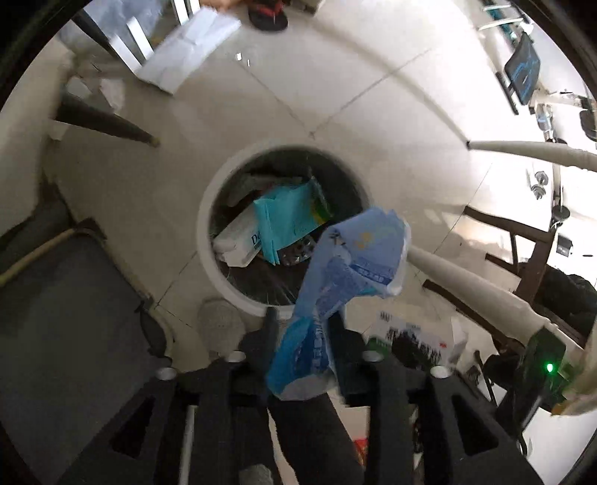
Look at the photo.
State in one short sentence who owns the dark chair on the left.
The photo can't tell who owns the chair.
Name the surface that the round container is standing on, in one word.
Floor
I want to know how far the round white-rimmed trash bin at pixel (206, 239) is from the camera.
10.4 inches
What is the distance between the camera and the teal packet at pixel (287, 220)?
12.6 inches
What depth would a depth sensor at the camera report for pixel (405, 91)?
20.3 inches
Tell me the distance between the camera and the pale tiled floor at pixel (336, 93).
18.8 inches
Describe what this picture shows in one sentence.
A black gripper holds a crumpled blue and white plastic wrapper near a round bin of litter on a pale tiled floor, with chairs around it.
